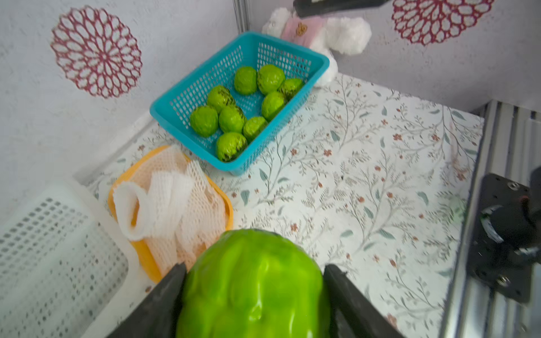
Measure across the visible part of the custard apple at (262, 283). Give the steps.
Real span ≈ 5.8 cm
Edges: (184, 283), (323, 283)
Span in pixels = 323 − 184 = 139 px
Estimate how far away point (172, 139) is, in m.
0.500
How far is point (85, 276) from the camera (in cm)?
35.9
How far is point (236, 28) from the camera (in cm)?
69.0
